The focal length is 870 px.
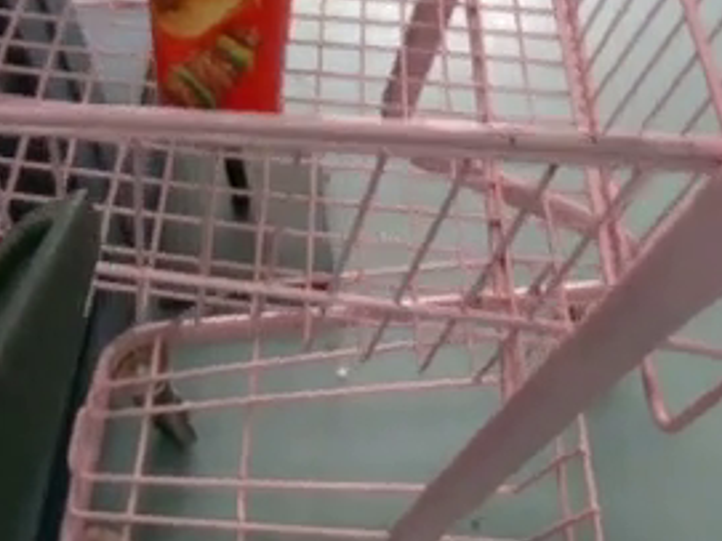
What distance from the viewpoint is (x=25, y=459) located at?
0.098 m

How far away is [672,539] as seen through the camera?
3.043 feet

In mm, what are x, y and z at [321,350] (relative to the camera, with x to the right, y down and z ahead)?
(-48, 95, 1034)

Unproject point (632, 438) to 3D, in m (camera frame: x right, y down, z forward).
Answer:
(0.308, 0.191, 0.987)

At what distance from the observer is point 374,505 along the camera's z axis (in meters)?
0.942

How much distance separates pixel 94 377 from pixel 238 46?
60.0 centimetres

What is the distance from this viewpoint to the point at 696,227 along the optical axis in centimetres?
24.4

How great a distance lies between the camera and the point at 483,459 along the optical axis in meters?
0.392

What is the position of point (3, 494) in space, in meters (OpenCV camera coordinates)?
(-0.038, 0.024, 0.092)

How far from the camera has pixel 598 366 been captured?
308 millimetres

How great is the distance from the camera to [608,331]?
290 mm

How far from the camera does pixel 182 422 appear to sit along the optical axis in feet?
3.157

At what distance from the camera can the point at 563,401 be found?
0.334 m
